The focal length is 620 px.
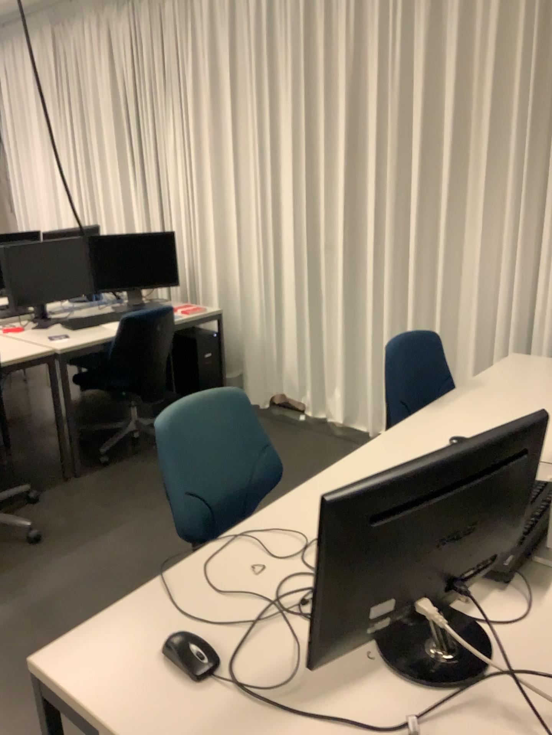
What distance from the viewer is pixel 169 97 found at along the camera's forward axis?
4.16 m

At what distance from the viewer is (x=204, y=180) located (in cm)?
416

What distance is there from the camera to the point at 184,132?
13.7 ft

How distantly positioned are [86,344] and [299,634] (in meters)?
2.51

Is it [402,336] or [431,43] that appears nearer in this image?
[402,336]

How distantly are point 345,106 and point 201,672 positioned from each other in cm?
304

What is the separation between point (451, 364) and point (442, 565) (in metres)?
2.40

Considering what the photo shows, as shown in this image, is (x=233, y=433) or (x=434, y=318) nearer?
(x=233, y=433)

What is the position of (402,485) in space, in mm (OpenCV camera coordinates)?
(184, 182, 890)

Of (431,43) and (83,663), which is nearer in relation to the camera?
(83,663)

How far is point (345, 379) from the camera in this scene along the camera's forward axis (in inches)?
149

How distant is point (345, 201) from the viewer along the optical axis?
3467mm

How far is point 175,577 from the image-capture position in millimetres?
1273

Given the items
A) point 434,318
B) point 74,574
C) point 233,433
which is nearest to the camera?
point 233,433

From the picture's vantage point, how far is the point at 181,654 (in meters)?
1.04

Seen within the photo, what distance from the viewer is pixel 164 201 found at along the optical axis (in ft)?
14.5

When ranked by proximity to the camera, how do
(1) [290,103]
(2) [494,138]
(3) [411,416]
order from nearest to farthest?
(3) [411,416]
(2) [494,138]
(1) [290,103]

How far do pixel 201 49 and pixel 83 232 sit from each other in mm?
1391

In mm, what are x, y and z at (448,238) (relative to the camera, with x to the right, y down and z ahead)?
(883, -616, 3133)

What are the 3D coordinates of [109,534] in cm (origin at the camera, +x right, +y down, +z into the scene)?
(-75, 79, 279)

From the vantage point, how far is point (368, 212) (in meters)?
3.39

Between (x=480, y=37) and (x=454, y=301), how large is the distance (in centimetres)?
123

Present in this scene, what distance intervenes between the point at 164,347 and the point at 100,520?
103cm
